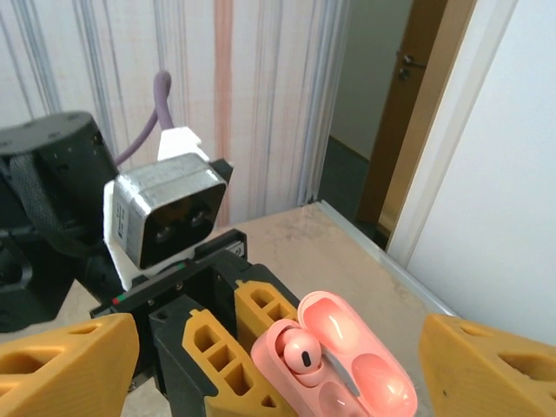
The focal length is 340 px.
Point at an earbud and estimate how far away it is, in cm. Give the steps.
Pixel: (300, 349)
Edges: (285, 331), (321, 379)
Size in pixels = √((321 - 285)² + (379 - 331)²) = 60 px
True size ≈ 2.3 cm
Depth = focal length × true size / size in pixels = 340 × 2.3 / 60 = 13.0 cm
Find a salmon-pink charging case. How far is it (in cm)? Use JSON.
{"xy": [366, 382], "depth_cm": 13.4}
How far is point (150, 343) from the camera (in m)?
0.169
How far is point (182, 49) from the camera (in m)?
0.603
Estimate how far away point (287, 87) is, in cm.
75.6
